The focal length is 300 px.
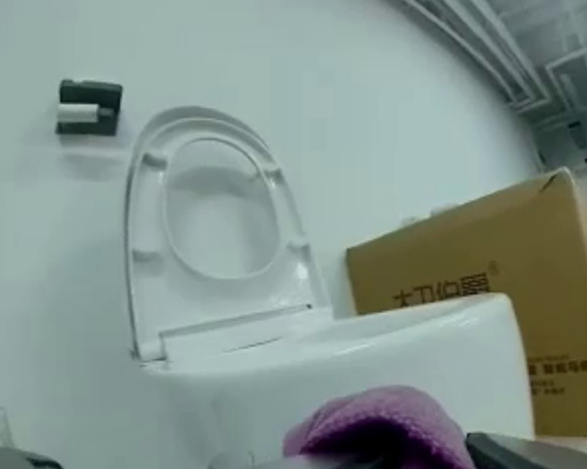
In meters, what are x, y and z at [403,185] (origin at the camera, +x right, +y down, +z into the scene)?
(0.513, -0.252, 1.418)

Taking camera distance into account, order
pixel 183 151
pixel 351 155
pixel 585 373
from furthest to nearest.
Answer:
pixel 351 155
pixel 183 151
pixel 585 373

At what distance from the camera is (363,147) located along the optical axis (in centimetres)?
134.7

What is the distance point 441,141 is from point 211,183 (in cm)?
153.4

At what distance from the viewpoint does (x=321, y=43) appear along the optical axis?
140.8 centimetres

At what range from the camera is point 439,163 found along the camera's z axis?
1.655 metres

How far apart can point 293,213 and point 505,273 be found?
0.516 metres

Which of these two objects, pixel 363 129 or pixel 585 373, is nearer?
pixel 585 373

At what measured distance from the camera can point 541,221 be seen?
19.65 inches

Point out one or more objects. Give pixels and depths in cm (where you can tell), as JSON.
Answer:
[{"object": "toilet", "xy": [371, 357]}, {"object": "cardboard box", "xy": [541, 261], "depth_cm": 49.5}]

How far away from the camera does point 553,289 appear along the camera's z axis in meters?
0.466

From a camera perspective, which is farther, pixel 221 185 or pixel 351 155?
pixel 351 155

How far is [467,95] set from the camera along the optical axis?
220.4 centimetres

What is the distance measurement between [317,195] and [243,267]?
542 mm

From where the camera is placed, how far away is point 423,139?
162.4 cm

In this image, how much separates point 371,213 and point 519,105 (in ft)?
10.322

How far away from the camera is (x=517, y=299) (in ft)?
1.763

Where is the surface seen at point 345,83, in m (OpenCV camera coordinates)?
(0.198, -0.718, 1.410)
